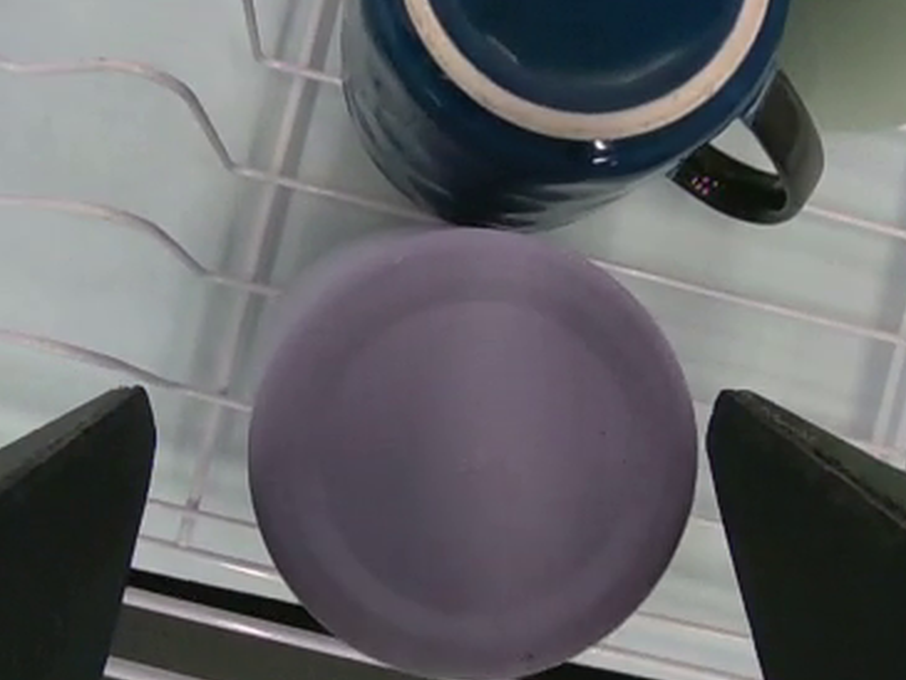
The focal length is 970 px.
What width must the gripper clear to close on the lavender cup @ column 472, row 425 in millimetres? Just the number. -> 61
